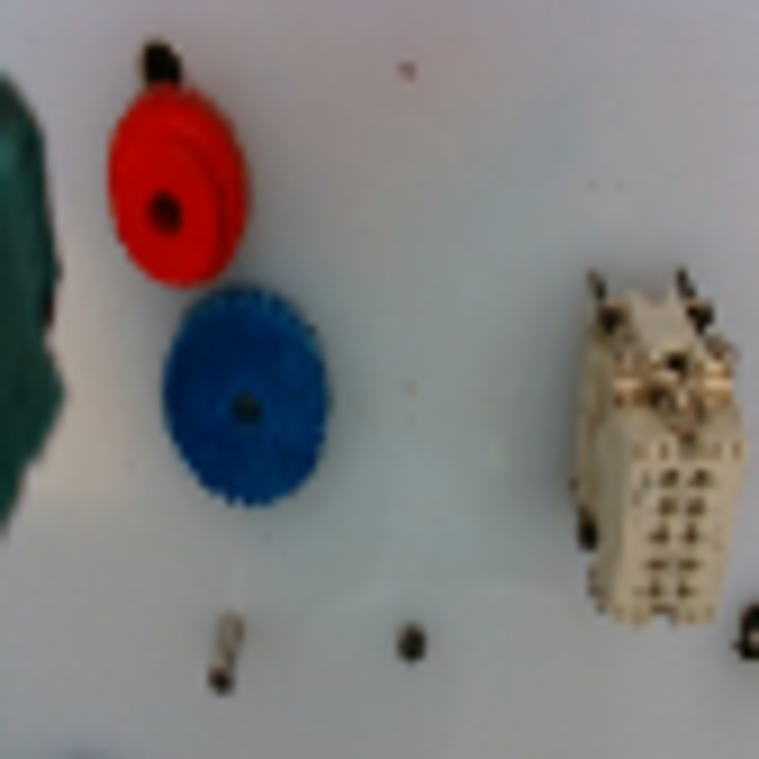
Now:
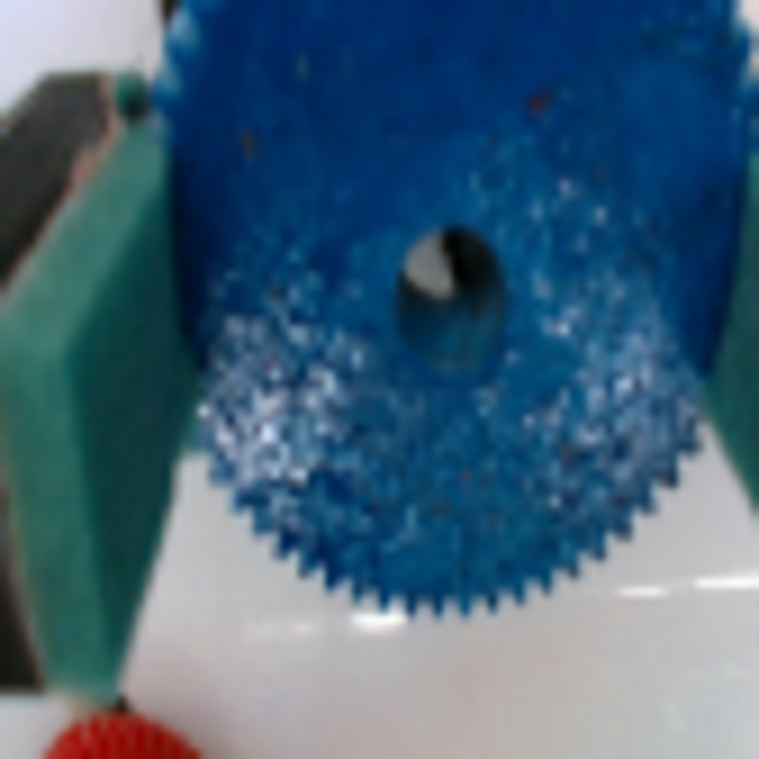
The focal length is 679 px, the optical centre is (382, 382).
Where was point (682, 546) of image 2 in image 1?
out of view
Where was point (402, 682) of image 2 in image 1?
out of view
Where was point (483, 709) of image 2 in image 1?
out of view
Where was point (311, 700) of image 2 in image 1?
out of view
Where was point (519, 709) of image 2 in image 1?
out of view
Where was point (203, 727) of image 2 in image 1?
out of view
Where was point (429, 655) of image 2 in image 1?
out of view
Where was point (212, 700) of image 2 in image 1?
out of view
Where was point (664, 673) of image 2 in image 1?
out of view
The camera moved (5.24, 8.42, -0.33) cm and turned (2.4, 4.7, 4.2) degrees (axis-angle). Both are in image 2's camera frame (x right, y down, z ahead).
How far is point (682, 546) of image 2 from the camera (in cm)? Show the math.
Same point in image 1: out of view, so can't triangulate
Depth ~ 33.8 cm
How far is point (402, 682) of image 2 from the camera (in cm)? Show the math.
Same point in image 1: out of view, so can't triangulate
Depth ~ 33.3 cm
